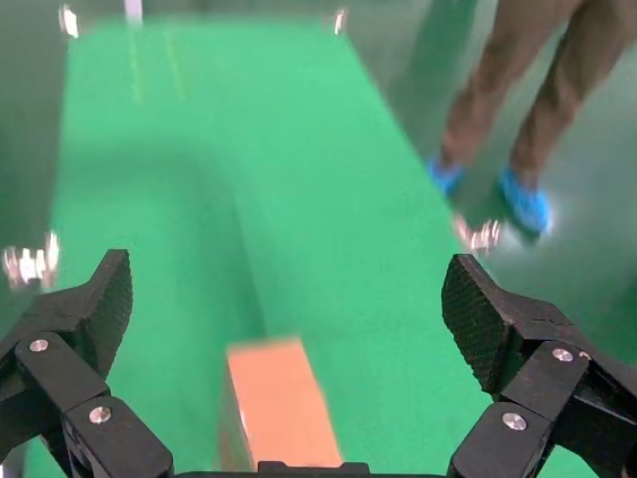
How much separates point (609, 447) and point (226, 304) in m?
0.54

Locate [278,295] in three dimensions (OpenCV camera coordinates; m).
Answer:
(-0.052, 0.072, 0.631)

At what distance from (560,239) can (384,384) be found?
4.843 feet

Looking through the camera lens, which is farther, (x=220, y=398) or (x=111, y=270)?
(x=220, y=398)

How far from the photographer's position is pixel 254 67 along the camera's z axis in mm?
926

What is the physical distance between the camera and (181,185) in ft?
2.40

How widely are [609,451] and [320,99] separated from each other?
0.84m

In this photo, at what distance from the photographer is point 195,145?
30.95 inches

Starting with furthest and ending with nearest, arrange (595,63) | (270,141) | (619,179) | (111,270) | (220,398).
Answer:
1. (619,179)
2. (595,63)
3. (270,141)
4. (220,398)
5. (111,270)

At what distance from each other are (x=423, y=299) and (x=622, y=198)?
1.68 m

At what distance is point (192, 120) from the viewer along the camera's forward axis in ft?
2.69

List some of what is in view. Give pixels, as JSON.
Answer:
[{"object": "box", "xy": [282, 402]}]

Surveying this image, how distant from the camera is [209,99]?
2.825ft

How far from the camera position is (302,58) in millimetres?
954

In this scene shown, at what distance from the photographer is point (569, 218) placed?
6.220 ft

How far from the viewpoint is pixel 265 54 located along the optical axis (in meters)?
0.95

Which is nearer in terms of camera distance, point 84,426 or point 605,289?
point 84,426

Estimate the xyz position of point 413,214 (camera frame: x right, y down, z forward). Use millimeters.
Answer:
(135, -35, 739)
